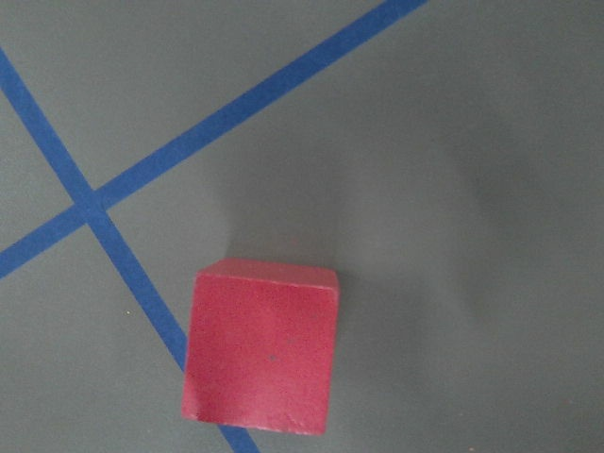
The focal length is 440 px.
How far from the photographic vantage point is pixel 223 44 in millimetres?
196

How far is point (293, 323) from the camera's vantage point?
148mm

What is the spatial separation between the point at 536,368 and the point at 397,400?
65 millimetres

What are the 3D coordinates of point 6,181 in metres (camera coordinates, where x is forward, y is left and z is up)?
(0.202, 0.137, 0.022)

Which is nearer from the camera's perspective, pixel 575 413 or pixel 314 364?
pixel 314 364

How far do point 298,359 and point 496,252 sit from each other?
0.351ft

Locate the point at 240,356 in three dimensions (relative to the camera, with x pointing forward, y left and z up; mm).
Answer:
(149, 21, -44)

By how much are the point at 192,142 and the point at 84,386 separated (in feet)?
0.411

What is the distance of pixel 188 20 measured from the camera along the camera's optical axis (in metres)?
0.196

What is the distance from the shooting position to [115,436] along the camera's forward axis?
20.7cm

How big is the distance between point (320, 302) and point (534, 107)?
13.3cm

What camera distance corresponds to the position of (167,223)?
0.201 m

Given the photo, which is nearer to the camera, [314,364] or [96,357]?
[314,364]

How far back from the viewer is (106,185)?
0.660 feet

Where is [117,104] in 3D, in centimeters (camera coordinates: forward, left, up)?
(19.9, 8.4, 5.6)

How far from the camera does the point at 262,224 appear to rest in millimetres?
200

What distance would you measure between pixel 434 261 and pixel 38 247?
0.183m

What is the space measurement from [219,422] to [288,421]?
0.94 inches

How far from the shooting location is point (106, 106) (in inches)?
7.84

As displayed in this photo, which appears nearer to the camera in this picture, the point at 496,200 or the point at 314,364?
the point at 314,364

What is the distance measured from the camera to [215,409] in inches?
5.90
